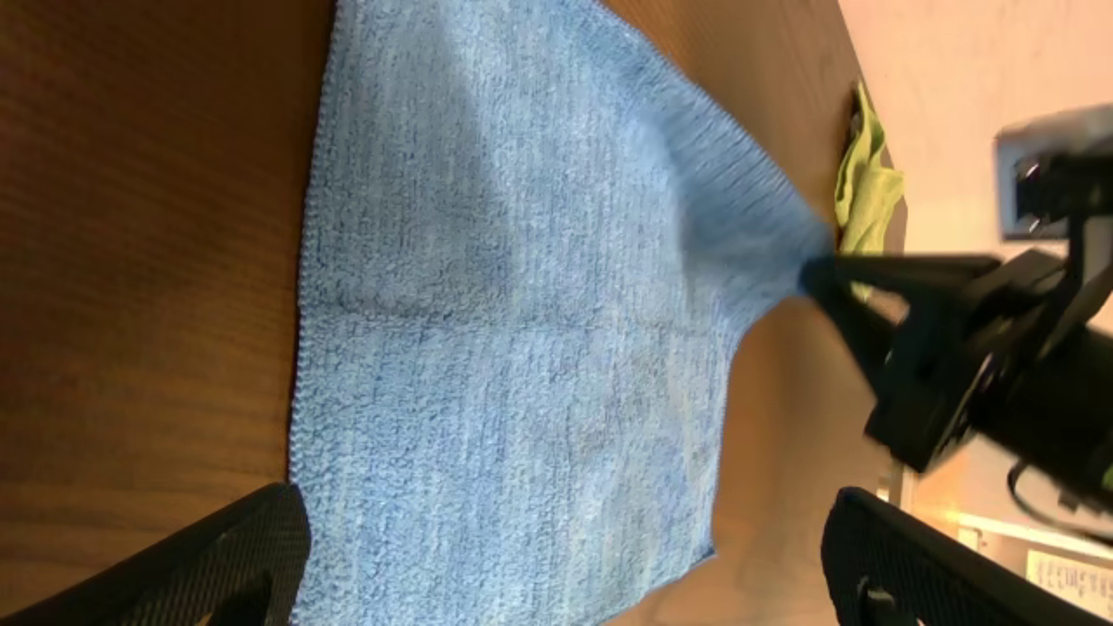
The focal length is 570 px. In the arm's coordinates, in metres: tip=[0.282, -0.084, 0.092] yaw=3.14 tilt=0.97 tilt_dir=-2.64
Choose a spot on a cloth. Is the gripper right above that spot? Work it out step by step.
Cloth: at (562, 232)
Where the gripper would land: (265, 419)
Gap right in the picture ≈ 0.125 m
Gap up in the picture ≈ 0.063 m
Picture right, in the arm's axes = (cos(yaw), sin(yaw)) = (cos(3.14), sin(3.14)) = (-1.000, 0.002)
Picture up, in the arm's axes = (-sin(yaw), cos(yaw)) = (-0.002, -1.000)
Move = gap right × picture right + gap up × picture up = 0.125 × (-1.000, 0.002) + 0.063 × (-0.002, -1.000) = (-0.125, -0.063) m
Goal = tip + move = (0.282, -0.084) + (-0.125, -0.063) = (0.157, -0.147) m
Length of the move = √((-0.125)² + (-0.063)²) = 0.140 m
Lined up (within 0.02 m)? 0.140 ≥ 0.02, so no
